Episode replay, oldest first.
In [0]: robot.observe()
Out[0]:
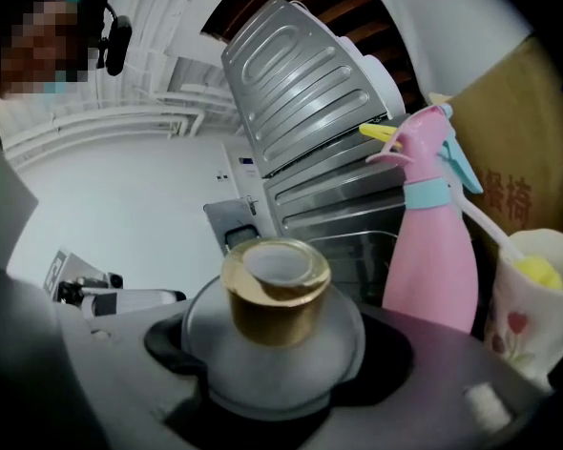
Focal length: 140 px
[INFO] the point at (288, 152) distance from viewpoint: 45.7 centimetres
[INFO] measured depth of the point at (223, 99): 140.1 centimetres
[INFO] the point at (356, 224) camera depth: 38.7 centimetres
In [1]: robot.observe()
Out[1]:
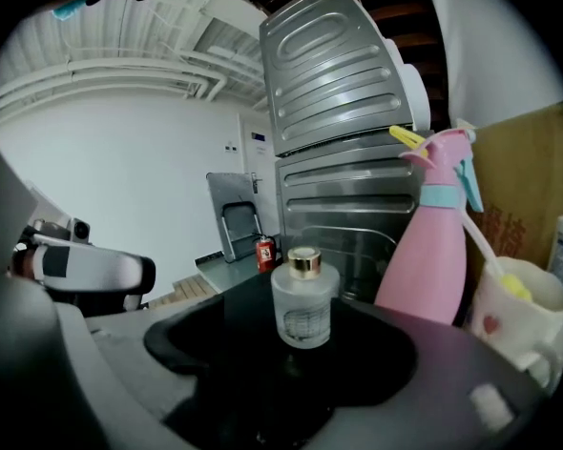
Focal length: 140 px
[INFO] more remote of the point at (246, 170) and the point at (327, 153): the point at (246, 170)
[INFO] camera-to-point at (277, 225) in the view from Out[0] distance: 58.5 centimetres
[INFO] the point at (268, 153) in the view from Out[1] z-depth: 239.3 centimetres
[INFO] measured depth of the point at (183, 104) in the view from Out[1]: 129.8 centimetres
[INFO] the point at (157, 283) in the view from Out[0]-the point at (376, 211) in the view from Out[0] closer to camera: the point at (376, 211) in the view from Out[0]
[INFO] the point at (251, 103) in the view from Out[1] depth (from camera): 202.7 centimetres
